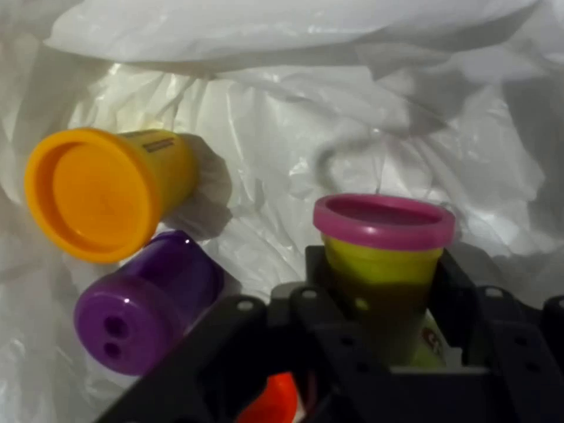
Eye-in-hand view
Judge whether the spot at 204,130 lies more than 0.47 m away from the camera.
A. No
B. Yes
A
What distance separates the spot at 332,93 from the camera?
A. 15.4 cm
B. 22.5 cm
A
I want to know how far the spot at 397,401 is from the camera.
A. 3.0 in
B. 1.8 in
A
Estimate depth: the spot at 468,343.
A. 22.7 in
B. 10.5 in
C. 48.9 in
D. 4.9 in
D
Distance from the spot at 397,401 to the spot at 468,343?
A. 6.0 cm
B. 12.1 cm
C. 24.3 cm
A
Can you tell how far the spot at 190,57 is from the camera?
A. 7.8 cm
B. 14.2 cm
B
